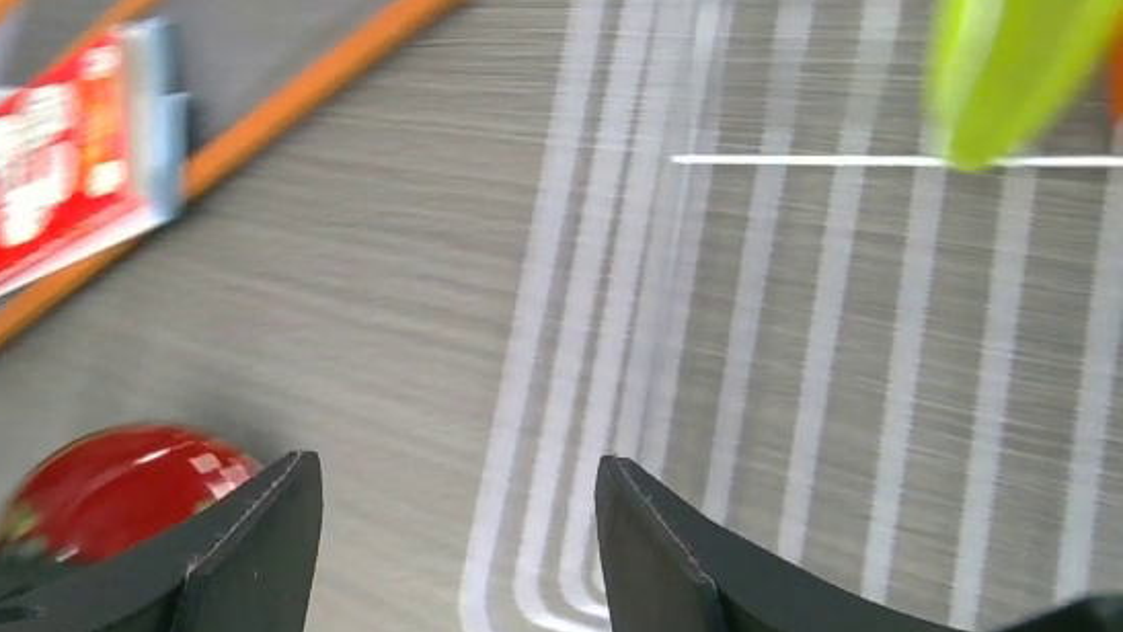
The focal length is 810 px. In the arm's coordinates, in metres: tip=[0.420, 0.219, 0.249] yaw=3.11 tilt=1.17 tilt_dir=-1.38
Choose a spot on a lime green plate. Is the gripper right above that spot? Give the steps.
Lime green plate: at (1029, 7)
Spot straight below the gripper: (707, 532)
Gap right in the image ≈ 0.126 m
Gap up in the image ≈ 0.149 m
Image right, in the arm's axes = (cos(yaw), sin(yaw)) = (cos(3.11), sin(3.11)) = (-1.000, 0.032)
Image up, in the arm's axes = (-sin(yaw), cos(yaw)) = (-0.032, -1.000)
Move = gap right × image right + gap up × image up = 0.126 × (-1.000, 0.032) + 0.149 × (-0.032, -1.000) = (-0.131, -0.145) m
New position = tip + move = (0.420, 0.219) + (-0.131, -0.145) = (0.289, 0.074) m
Length of the move = √((-0.131)² + (-0.145)²) = 0.195 m
Lined up (within 0.02 m)? 0.195 ≥ 0.02, so no
